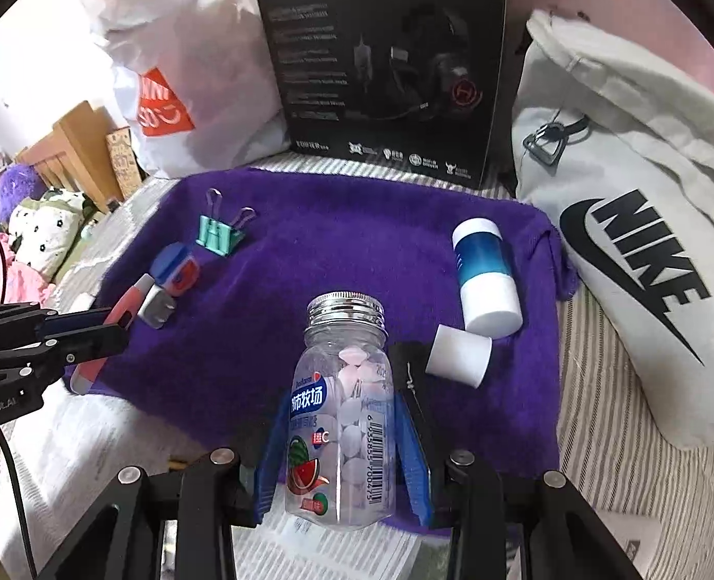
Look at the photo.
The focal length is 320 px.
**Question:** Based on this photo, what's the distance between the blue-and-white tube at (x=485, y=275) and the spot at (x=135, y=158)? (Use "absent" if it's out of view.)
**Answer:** 0.756 m.

